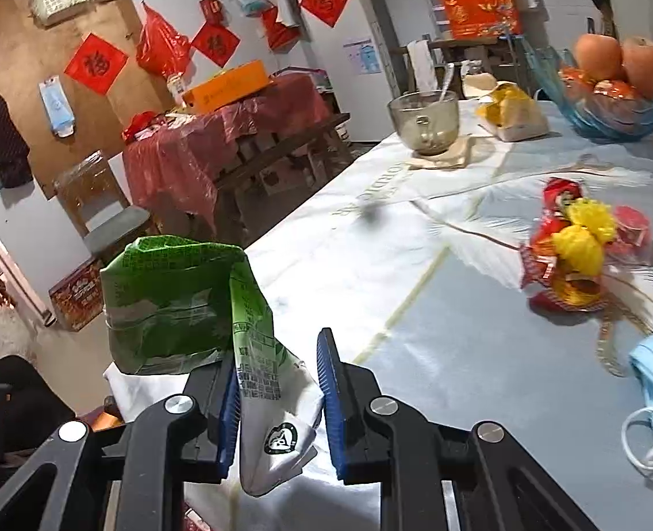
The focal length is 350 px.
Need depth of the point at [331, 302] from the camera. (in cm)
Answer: The point at [331, 302] sits about 28.9 centimetres away.
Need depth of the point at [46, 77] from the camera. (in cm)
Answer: The point at [46, 77] sits about 136.6 centimetres away.
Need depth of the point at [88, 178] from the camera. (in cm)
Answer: The point at [88, 178] sits about 171.5 centimetres away.
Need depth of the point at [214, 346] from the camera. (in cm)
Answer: The point at [214, 346] sits about 11.5 centimetres away.
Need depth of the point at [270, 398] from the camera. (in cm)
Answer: The point at [270, 398] sits about 9.3 centimetres away.
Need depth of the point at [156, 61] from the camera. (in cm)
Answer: The point at [156, 61] sits about 183.5 centimetres away.
